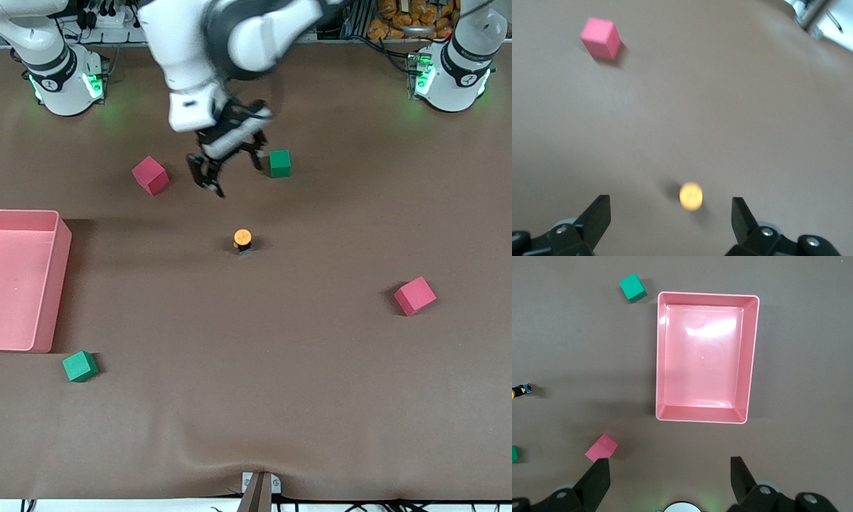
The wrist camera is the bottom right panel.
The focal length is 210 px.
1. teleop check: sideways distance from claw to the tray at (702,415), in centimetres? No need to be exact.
7 to the right
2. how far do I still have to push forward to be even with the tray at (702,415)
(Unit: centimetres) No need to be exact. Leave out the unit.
41
